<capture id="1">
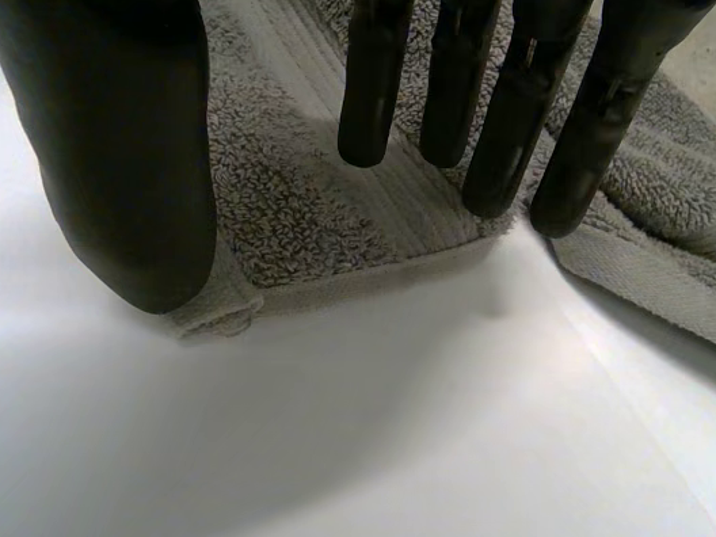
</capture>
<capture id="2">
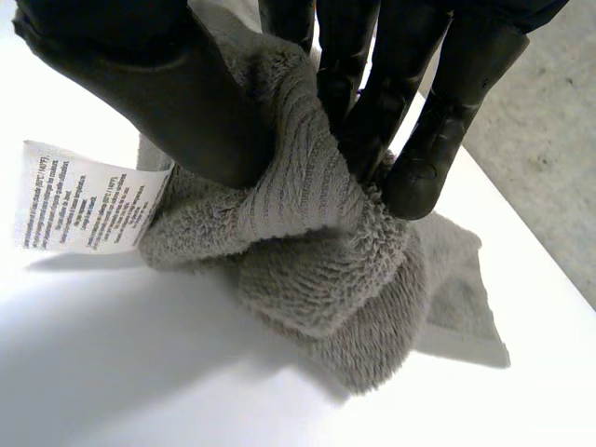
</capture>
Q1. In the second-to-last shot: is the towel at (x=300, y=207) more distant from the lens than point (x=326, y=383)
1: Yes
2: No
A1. 1: Yes

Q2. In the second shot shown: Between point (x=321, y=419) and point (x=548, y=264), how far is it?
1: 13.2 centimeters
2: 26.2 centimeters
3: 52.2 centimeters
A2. 3: 52.2 centimeters

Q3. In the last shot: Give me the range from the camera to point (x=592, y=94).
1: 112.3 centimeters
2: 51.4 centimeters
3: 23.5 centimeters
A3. 2: 51.4 centimeters

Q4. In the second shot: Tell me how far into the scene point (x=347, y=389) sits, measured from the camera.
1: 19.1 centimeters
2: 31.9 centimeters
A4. 1: 19.1 centimeters

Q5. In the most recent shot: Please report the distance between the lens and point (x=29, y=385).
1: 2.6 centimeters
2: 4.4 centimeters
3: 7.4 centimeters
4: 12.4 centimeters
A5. 4: 12.4 centimeters

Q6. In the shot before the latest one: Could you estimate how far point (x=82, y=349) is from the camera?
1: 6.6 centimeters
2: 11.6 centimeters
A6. 2: 11.6 centimeters

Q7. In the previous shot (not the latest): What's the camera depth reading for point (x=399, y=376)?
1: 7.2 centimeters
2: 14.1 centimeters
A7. 2: 14.1 centimeters

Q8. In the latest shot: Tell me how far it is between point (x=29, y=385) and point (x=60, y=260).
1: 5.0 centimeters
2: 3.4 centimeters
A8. 1: 5.0 centimeters

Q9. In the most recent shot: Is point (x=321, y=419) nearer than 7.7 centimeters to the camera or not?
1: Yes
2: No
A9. 2: No

